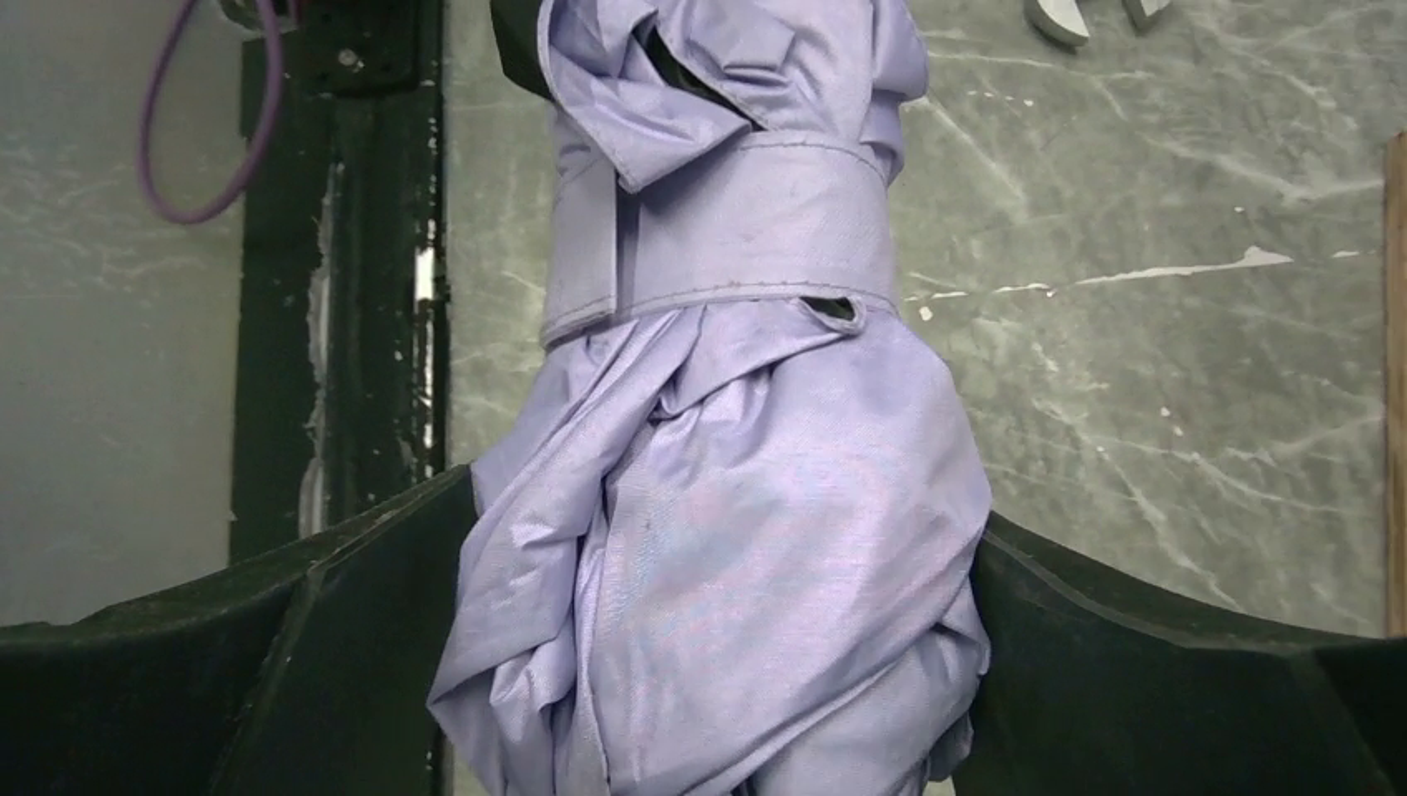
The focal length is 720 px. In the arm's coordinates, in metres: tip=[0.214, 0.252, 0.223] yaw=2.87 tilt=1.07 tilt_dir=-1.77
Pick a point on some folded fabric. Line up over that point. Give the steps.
Folded fabric: pixel (732, 549)
Going straight down, the gripper lands at: (688, 484)
Offset right in the picture ≈ 0.014 m
Offset up in the picture ≈ -0.012 m
Picture right, in the arm's axes = (cos(yaw), sin(yaw)) = (cos(2.87), sin(2.87)) = (-0.963, 0.268)
Picture up, in the arm's axes = (-sin(yaw), cos(yaw)) = (-0.268, -0.963)
Move = offset right · picture right + offset up · picture up = 0.014 · (-0.963, 0.268) + (-0.012) · (-0.268, -0.963) = (-0.010, 0.015) m
New position = tip + move = (0.214, 0.252) + (-0.010, 0.015) = (0.204, 0.267) m
Distance to move = √((-0.010)² + 0.015²) = 0.018 m
Lined up before moving (within 0.02 m)? 0.018 < 0.02, so yes
